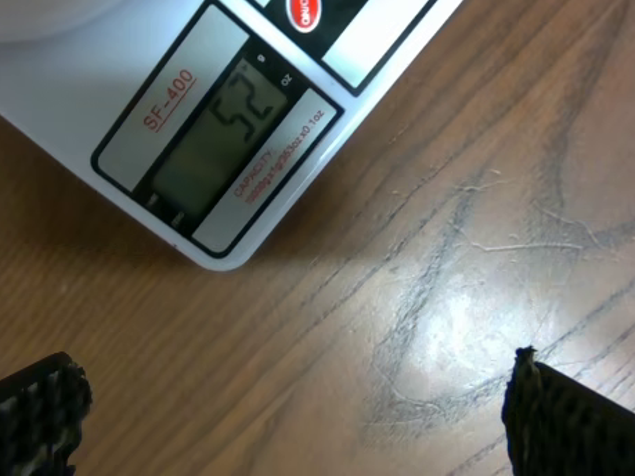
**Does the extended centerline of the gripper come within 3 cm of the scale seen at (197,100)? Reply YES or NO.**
NO.

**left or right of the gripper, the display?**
left

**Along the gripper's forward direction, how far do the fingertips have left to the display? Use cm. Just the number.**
7.6

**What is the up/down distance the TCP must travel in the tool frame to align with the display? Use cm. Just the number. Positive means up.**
2.7

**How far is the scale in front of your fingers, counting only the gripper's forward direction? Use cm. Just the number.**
7.9

